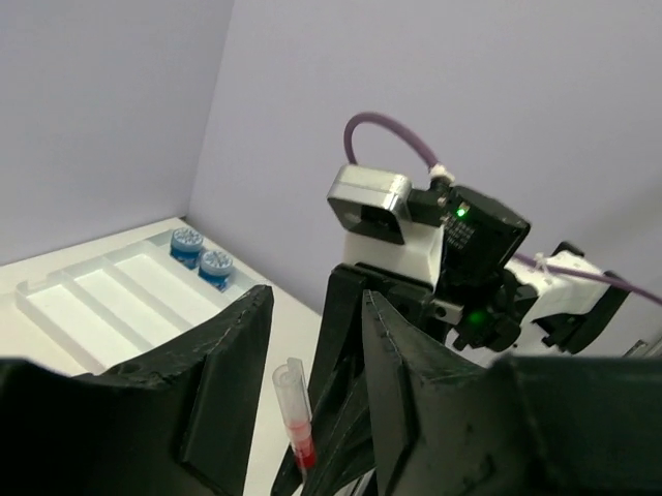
What does the rolls @ (215, 267) measure across? Tell me briefly.
The rolls @ (215, 267) measure 6.9 cm across.
Depth-wise, the pen @ (293, 413) or the tray @ (83, 310): which comes first? Answer in a sentence.
In the comparison between the pen @ (293, 413) and the tray @ (83, 310), the closer to the camera is the pen.
